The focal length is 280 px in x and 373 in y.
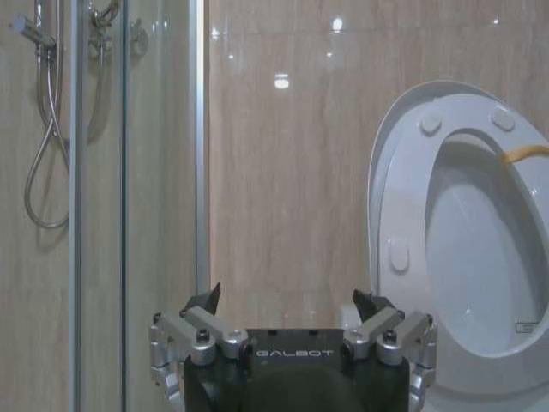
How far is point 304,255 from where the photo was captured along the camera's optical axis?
75.5 centimetres

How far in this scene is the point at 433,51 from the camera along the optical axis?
80.0cm

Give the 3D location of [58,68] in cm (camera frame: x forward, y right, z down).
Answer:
(81.4, -62.8, -30.9)

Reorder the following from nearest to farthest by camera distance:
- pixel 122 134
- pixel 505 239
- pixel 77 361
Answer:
pixel 77 361 < pixel 122 134 < pixel 505 239

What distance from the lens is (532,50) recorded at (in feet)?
2.553

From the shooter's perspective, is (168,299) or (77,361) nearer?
(77,361)

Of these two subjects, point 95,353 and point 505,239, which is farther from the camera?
point 505,239

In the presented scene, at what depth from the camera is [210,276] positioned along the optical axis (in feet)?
2.486

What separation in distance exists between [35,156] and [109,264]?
687 millimetres

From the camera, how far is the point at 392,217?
1.537ft

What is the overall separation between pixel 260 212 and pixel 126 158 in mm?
403

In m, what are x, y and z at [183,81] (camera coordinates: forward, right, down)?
(0.714, -0.233, -0.246)

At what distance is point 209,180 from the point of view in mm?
783

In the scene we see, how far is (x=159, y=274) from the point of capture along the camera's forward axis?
55.3 centimetres

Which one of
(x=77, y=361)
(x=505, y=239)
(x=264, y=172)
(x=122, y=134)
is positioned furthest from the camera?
(x=264, y=172)

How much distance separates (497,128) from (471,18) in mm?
457

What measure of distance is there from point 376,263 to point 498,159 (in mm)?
289

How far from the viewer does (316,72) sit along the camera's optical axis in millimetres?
808

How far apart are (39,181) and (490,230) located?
45.58 inches

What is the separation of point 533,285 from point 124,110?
71.9cm

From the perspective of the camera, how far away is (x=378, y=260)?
1.451 ft

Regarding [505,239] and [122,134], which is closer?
[122,134]

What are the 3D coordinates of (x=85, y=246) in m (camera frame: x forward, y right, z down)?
(0.347, -0.235, 0.036)
